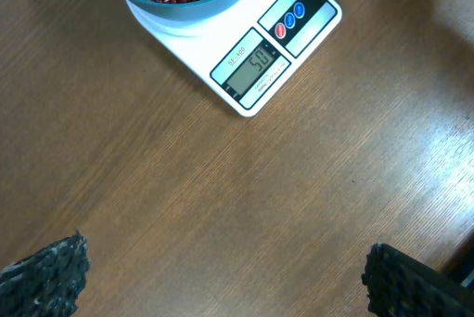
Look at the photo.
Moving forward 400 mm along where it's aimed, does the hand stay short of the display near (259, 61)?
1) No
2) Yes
1)
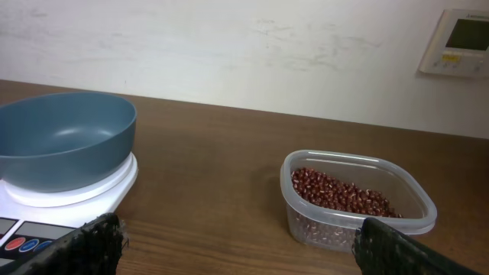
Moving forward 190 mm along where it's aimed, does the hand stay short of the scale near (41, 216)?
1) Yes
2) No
2)
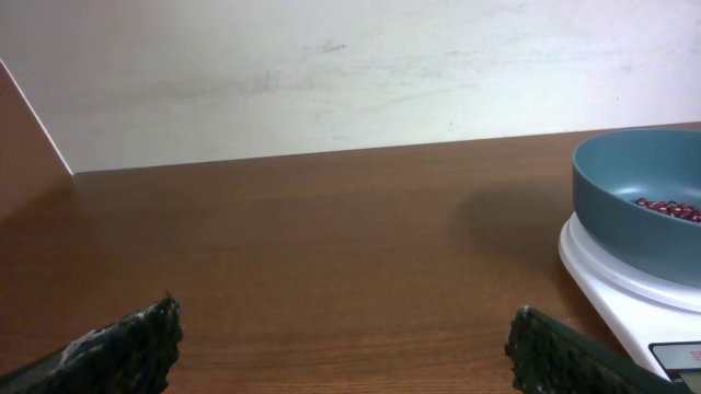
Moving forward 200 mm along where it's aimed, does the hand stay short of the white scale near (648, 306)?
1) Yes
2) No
2)
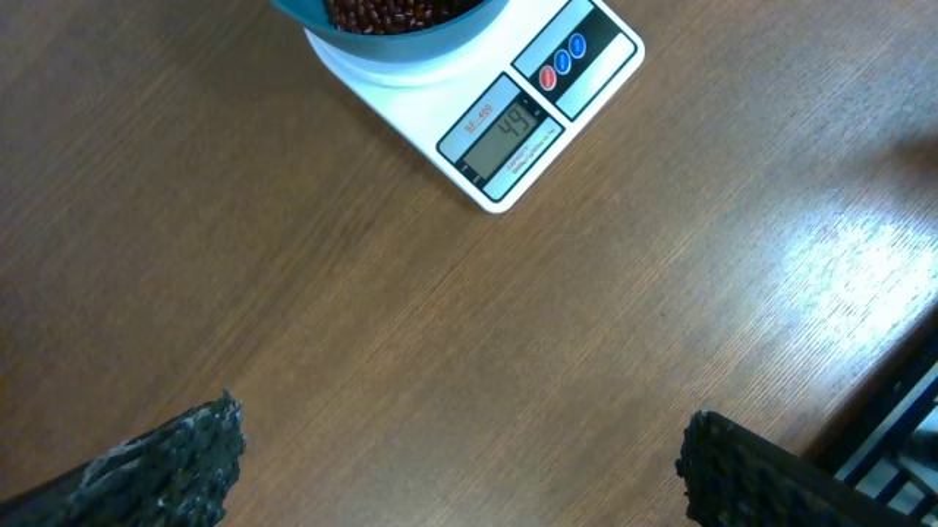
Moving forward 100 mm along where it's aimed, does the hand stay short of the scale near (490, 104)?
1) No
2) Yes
2)
